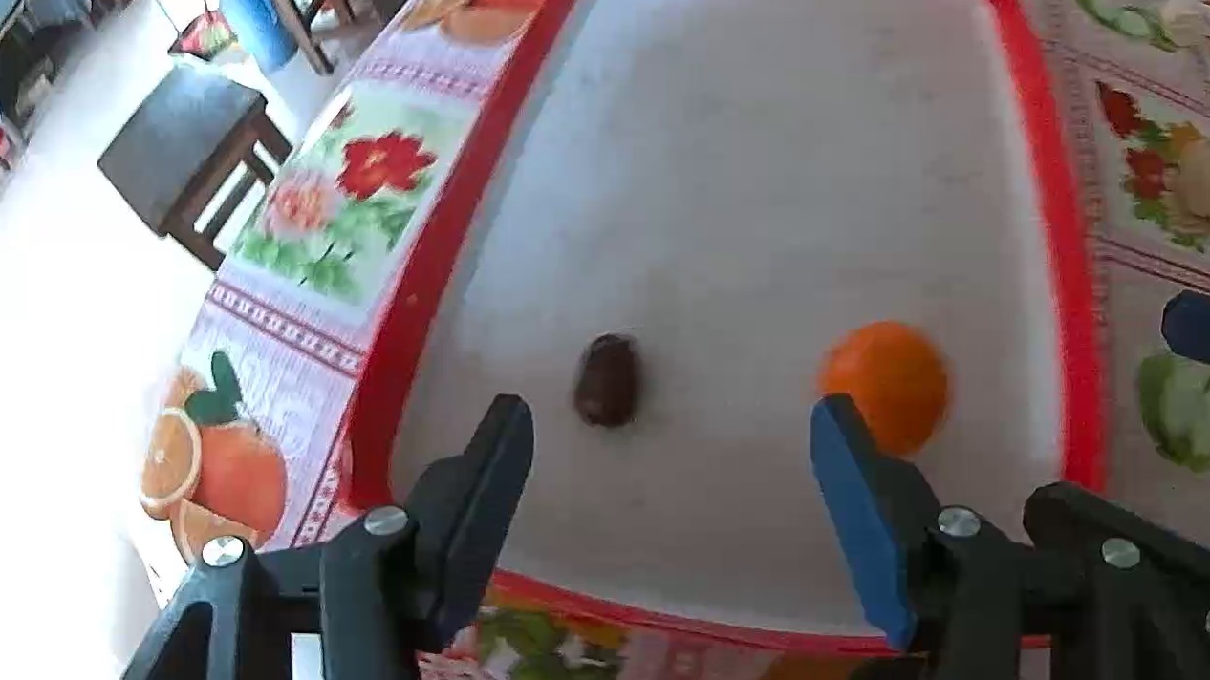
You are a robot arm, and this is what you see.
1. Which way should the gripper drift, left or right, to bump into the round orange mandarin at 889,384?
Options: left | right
right
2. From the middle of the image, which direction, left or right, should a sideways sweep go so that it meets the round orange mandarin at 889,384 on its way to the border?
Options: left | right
right
